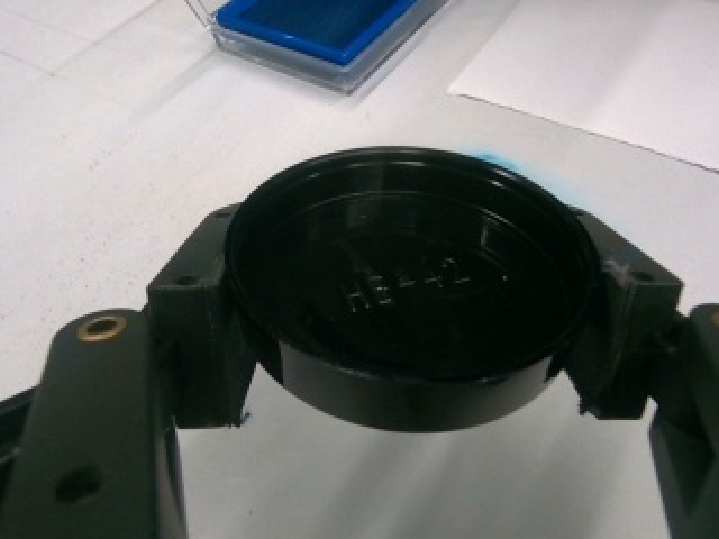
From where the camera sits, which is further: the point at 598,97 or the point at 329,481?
the point at 598,97

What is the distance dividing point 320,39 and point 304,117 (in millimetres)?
38

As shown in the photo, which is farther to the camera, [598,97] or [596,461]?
[598,97]

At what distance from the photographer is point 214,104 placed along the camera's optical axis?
229 millimetres

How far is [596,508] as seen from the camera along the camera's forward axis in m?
0.118

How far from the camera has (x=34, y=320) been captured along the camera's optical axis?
173 millimetres

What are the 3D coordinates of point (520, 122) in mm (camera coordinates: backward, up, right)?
(-196, 60, 65)

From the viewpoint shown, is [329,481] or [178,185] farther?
[178,185]

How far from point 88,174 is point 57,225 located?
0.028 metres

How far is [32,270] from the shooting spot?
186 millimetres

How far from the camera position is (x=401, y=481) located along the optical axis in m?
0.128

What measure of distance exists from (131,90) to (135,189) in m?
0.072

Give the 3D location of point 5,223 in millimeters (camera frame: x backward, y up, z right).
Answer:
(-202, 19, -145)

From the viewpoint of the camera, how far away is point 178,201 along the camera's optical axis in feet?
0.644

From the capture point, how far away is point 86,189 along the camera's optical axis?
208 mm

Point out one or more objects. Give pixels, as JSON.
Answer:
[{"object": "black round cap", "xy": [405, 279]}]

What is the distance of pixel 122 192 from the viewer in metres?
0.204

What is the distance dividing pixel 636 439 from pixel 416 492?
0.059 m
